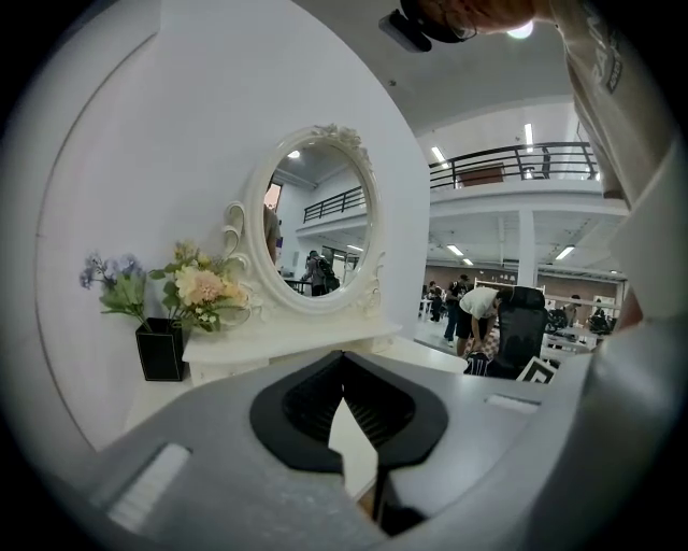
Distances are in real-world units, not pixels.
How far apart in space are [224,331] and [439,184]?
412.5 cm

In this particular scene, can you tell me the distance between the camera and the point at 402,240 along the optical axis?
901mm

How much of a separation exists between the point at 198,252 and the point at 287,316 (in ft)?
1.018

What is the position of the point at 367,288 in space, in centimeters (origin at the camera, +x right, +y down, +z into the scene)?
(10.0, 7.5, 71.1)

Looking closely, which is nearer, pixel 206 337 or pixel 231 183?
pixel 206 337

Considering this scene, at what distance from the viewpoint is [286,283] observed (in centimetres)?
48.3

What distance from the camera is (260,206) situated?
39.6cm

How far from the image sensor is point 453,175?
2641 millimetres

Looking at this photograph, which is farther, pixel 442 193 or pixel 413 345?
pixel 442 193

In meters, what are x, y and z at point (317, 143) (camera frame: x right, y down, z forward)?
(-0.097, -0.467, 0.497)

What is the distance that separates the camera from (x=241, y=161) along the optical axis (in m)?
0.373

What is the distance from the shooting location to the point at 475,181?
2.466m

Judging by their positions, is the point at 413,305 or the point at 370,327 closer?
the point at 370,327

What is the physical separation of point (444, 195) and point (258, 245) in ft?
11.556

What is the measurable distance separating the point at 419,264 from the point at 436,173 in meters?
3.354

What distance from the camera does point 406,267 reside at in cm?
96.3

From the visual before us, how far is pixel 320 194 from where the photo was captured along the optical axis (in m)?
0.595
